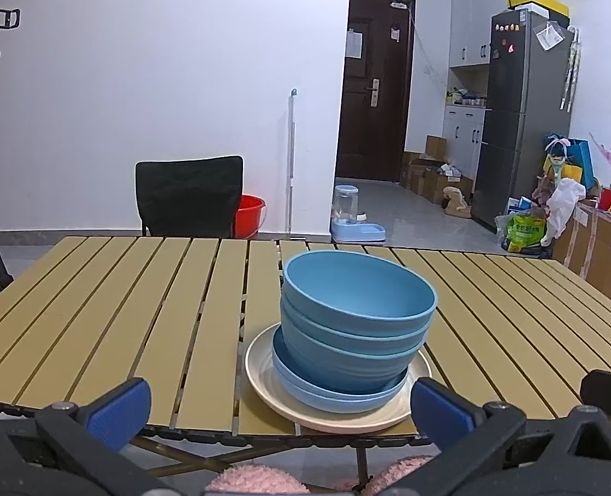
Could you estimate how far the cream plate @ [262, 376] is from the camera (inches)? 15.4 inches
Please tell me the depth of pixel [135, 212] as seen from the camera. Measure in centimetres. 199.9 centimetres
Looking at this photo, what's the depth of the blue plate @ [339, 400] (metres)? 0.344 metres
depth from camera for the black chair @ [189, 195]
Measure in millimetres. 1211 millimetres
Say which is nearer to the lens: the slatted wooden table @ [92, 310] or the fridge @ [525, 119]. the slatted wooden table
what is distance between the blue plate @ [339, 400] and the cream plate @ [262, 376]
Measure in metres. 0.087 metres
